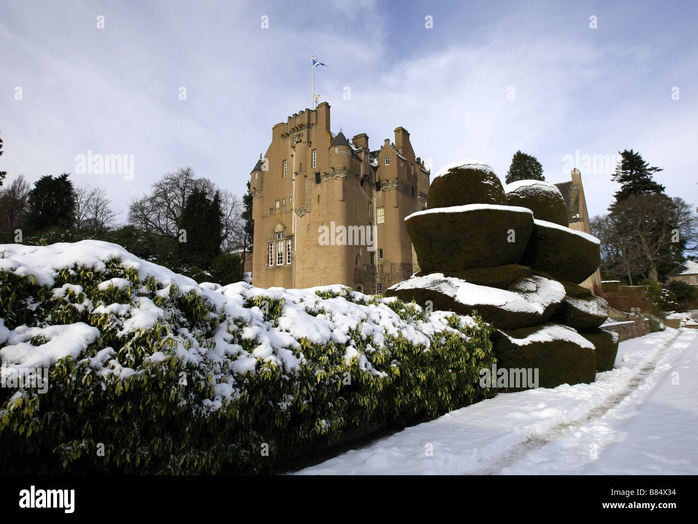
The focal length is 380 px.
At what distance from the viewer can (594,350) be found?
31.9 ft

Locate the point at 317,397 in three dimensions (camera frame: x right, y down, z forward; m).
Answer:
(-0.37, 1.58, 4.48)

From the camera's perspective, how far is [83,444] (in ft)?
9.25

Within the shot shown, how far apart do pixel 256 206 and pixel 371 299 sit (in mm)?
33816

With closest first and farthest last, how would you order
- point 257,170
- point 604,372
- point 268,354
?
1. point 268,354
2. point 604,372
3. point 257,170

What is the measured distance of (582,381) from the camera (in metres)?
9.01

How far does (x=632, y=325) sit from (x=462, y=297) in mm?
20155

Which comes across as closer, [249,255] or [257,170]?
[257,170]

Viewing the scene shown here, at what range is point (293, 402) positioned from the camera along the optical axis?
4.14 m

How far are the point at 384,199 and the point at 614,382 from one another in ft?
95.3

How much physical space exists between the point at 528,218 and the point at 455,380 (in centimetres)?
539

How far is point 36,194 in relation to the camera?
28.8 meters

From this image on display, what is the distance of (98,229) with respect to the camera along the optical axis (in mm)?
21539

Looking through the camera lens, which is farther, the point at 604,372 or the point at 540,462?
the point at 604,372

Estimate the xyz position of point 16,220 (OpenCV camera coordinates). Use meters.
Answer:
(-29.83, -3.71, 34.32)

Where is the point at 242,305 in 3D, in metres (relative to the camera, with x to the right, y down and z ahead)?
(-1.30, 0.53, 4.69)

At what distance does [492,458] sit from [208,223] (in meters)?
34.3

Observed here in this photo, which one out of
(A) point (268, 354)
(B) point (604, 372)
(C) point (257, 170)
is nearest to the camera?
(A) point (268, 354)

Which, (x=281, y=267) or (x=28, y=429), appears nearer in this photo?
(x=28, y=429)

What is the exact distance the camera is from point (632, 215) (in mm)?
45223

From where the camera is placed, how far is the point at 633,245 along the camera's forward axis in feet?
151

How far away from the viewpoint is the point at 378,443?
17.0 ft

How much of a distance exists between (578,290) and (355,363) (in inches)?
345
